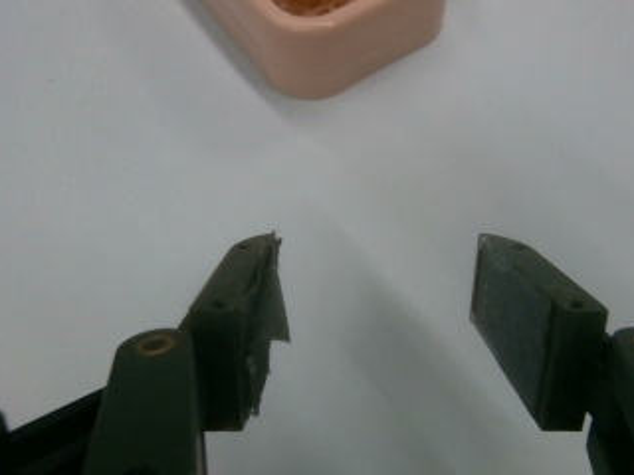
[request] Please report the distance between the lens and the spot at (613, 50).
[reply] Its depth is about 17.8 cm.
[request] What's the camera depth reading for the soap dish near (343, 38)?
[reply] The camera is 14.9 cm from the soap dish near (343, 38).
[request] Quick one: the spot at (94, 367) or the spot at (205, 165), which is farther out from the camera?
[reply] The spot at (205, 165) is the farther one.
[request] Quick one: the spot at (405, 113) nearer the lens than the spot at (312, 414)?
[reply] no
